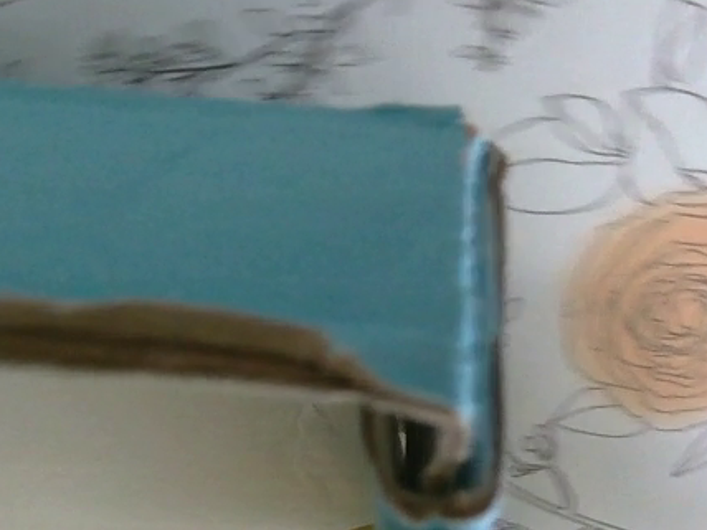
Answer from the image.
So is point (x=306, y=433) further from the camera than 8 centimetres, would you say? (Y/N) Y.
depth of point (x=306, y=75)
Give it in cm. Around 9.0 centimetres.
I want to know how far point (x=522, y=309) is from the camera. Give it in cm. Its depth is about 9.9 centimetres.
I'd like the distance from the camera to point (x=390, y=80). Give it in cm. That's 9.0 centimetres.
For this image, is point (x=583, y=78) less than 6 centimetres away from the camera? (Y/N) N.
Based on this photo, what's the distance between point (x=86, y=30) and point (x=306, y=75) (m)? Best guess: 0.030 metres.
